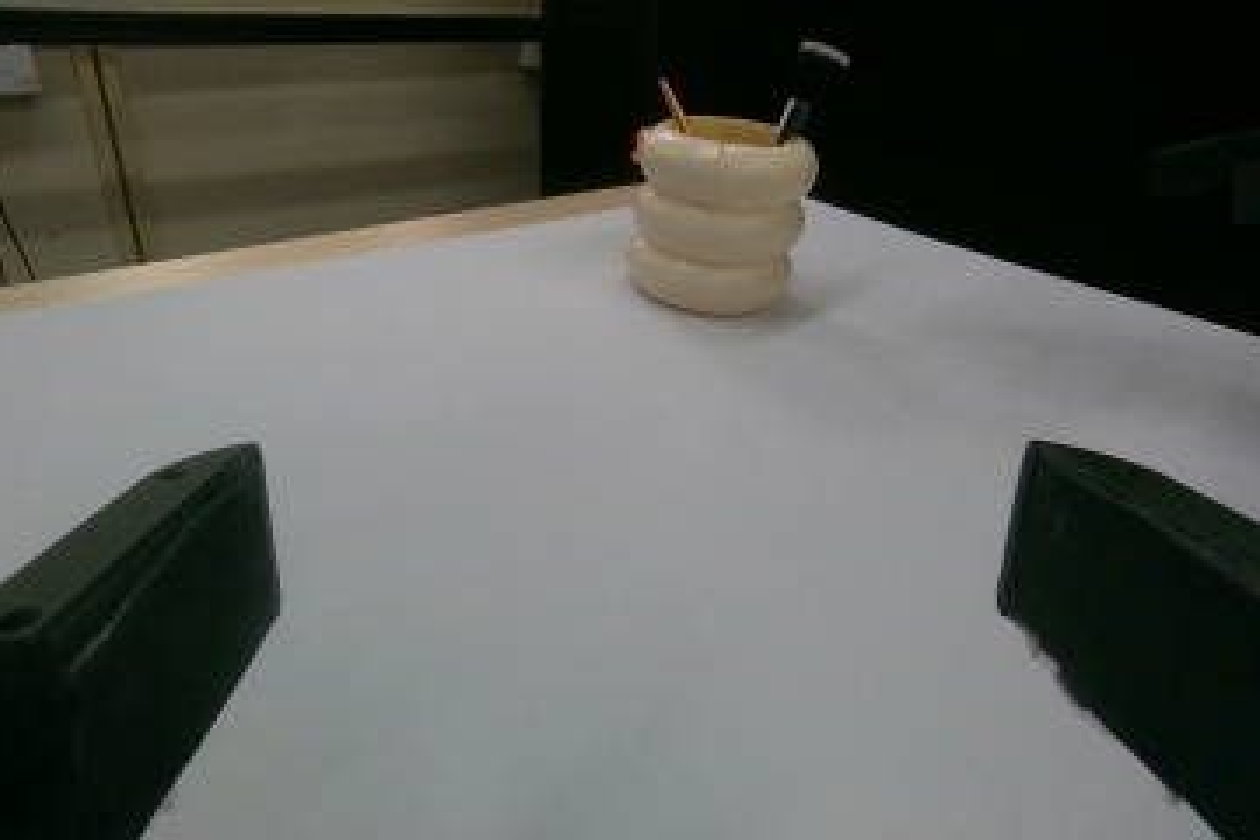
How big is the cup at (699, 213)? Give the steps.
Real span ≈ 9.7 cm
Edge pixels: (636, 207), (803, 223)
Apparent span = √((803 - 636)² + (223 - 207)²) = 168 px
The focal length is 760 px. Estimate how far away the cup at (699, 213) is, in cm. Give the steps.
Depth = focal length × real span / apparent span = 760 × 9.7 / 168 = 43.9 cm
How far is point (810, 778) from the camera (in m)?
0.202
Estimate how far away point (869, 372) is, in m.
0.409
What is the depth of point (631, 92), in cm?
140.8
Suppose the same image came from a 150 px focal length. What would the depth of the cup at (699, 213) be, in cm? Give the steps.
Depth = focal length × real span / apparent span = 150 × 9.7 / 168 = 8.7 cm
